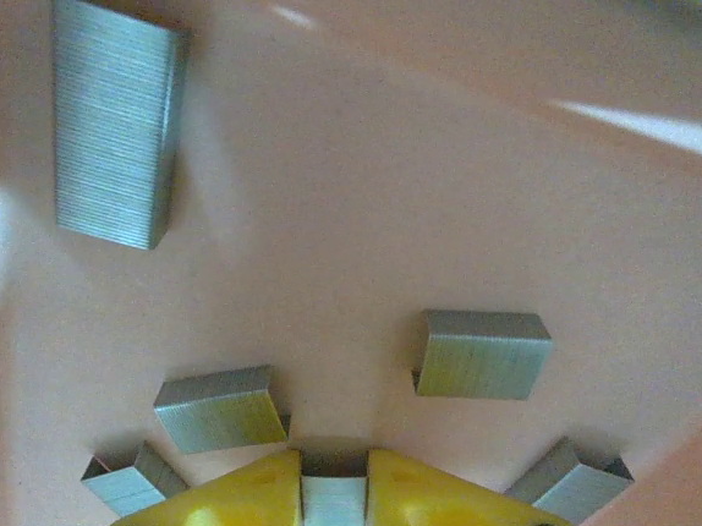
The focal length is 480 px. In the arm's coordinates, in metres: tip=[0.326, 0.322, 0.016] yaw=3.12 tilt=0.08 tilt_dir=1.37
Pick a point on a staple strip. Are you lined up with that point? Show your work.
Staple strip: pixel (333, 511)
Where the gripper would land: (332, 476)
Error right in the image ≈ 0.000 m
Error up in the image ≈ -0.003 m
Image right, in the arm's axes = (cos(yaw), sin(yaw)) = (cos(3.12), sin(3.12)) = (-1.000, 0.022)
Image up, in the arm's axes = (-sin(yaw), cos(yaw)) = (-0.022, -1.000)
Move = error right × image right + error up × image up = 0.000 × (-1.000, 0.022) + (-0.003) × (-0.022, -1.000) = (0.000, 0.003) m
Goal = tip + move = (0.326, 0.322) + (0.000, 0.003) = (0.326, 0.325) m
Length of the move = √(0.000² + 0.003²) = 0.003 m
Lined up (within 0.02 m)? 0.003 < 0.02, so yes
